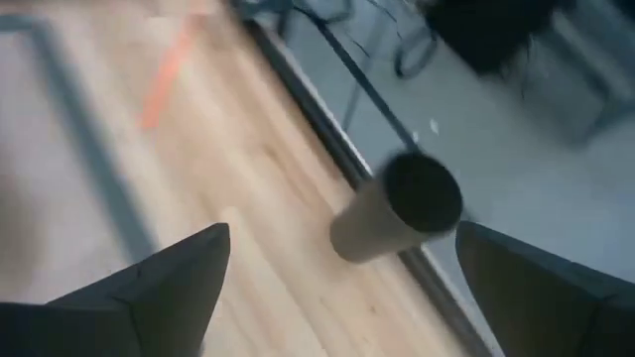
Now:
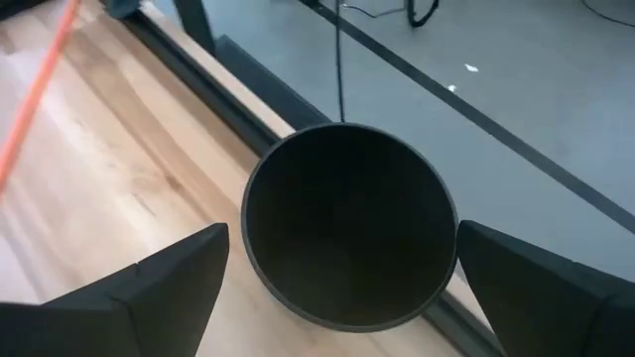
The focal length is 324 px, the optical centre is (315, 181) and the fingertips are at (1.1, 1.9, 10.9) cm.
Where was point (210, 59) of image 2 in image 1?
[300, 70]
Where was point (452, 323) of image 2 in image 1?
[429, 279]
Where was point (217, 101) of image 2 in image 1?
[305, 102]
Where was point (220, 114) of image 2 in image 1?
[305, 113]
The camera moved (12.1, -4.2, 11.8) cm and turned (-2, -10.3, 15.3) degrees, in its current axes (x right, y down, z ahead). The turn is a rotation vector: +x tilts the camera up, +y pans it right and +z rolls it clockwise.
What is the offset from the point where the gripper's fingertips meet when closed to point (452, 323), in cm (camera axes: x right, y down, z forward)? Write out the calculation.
In image 1: (429, 279)
Lens distortion: small
With the camera's turn undone = (429, 279) rotated by (2, 10.3, -15.3) degrees = (521, 231)
Shift in y = 231 − 323 = -92 px
Pixels from centre = 231 − 181 = 50 px
Depth = (focal length × move down − pixels from centre × move ahead) / shift = (324 × (-4.2) − 50 × 11.8) / (-92) = (-1360.8 − 590) / (-92) = -1950.8 / (-92) = 21.2 cm
Right of the camera ≈ 9.1 cm
Down from the camera ≈ 9.4 cm
Offset = (right, down, depth) − fingertips = (9.1, 9.4, 21.2) − (1.1, 1.9, 10.9) = (8.0, 7.5, 10.3) cm
Would the fingertips close on that exact spot? no
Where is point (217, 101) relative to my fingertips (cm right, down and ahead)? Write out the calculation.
In image 1: (305, 102)
Lens distortion: small
With the camera's turn undone = (305, 102) rotated by (2, 10.3, -15.3) degrees = (341, 87)
Shift in x = 341 − 217 = 124 px
Pixels from centre = 341 − 315 = 26 px
Depth = (focal length × move right − pixels from centre × move ahead) / shift = (324 × 12.1 − 26 × 11.8) / 124 = (3920.4 − 306.8) / 124 = 3613.6 / 124 = 29.1 cm
Right of the camera = (x − centre x) × depth / focal length = (217 − 315) × 29.1 / 324 = -8.8 cm
Down from the camera = (y − centre y) × depth / focal length = (101 − 181) × 29.1 / 324 = -7.2 cm
Offset = (right, down, depth) − fingertips = (-8.8, -7.2, 29.1) − (1.1, 1.9, 10.9) = (-9.9, -9.1, 18.2) cm
Would the fingertips close on that exact spot? no
